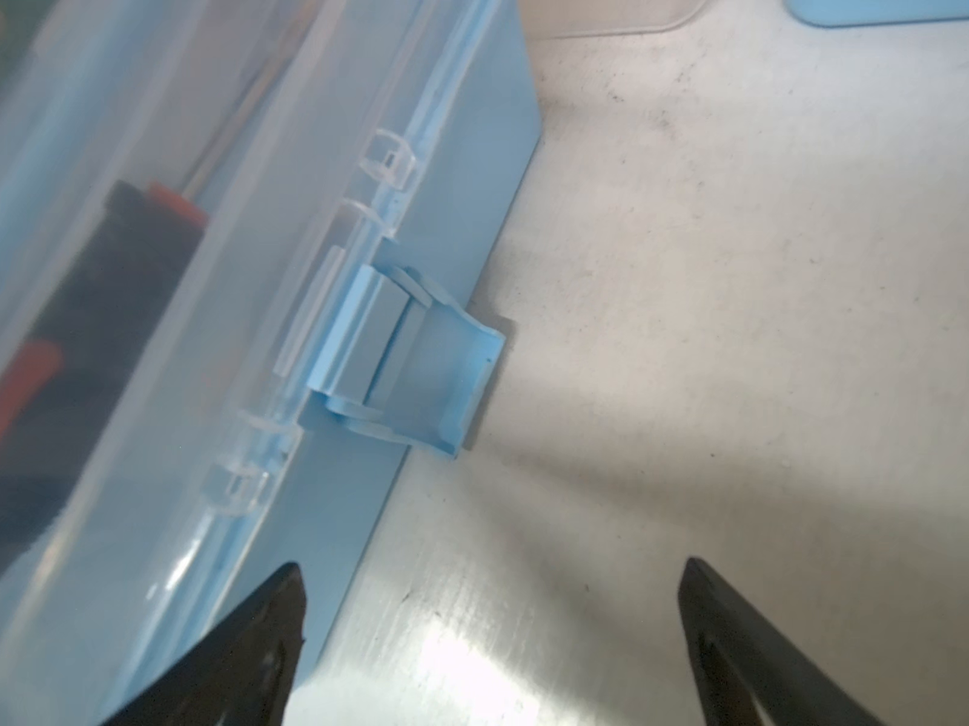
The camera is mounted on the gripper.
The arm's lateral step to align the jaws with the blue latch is 0.02 meters to the left.
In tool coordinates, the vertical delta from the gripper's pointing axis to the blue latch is 0.03 meters up.
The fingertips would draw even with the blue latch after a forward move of 0.05 meters.
